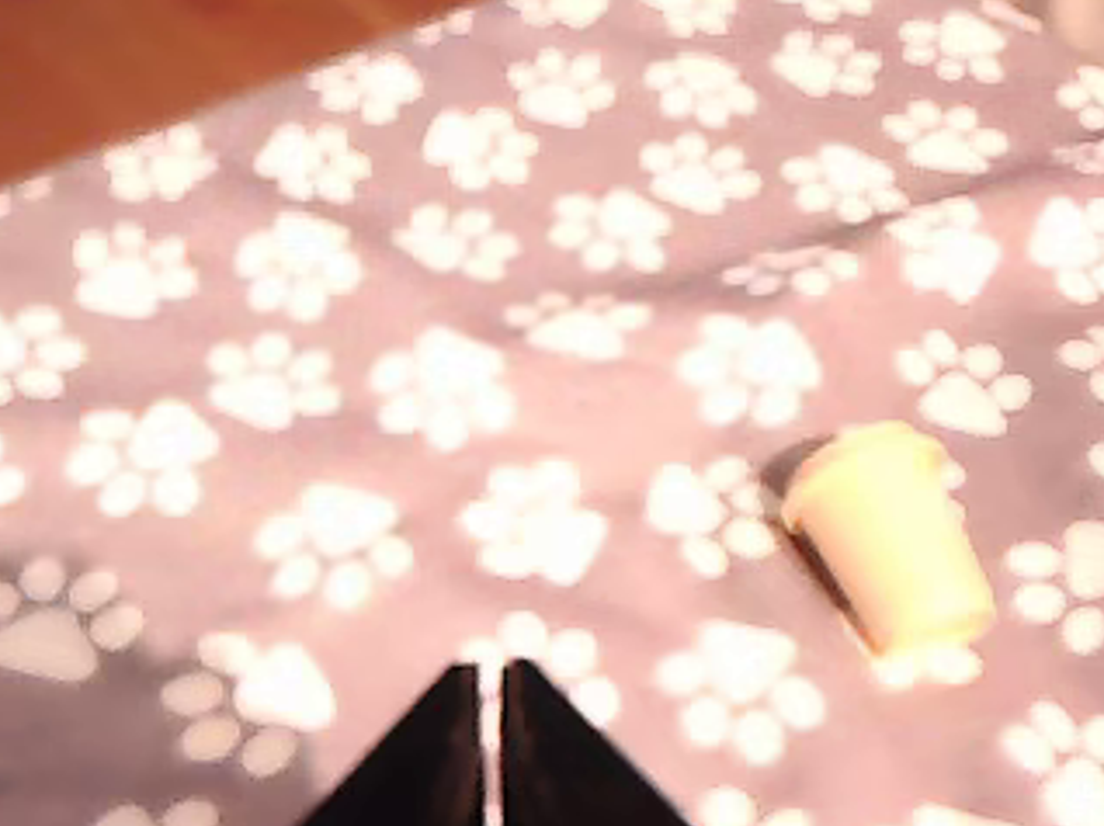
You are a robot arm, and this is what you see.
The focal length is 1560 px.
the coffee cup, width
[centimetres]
I'd put it at 3.4 centimeters.
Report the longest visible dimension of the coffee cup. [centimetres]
I make the coffee cup about 4.9 centimeters.
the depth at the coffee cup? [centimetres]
Somewhere near 32.2 centimeters.
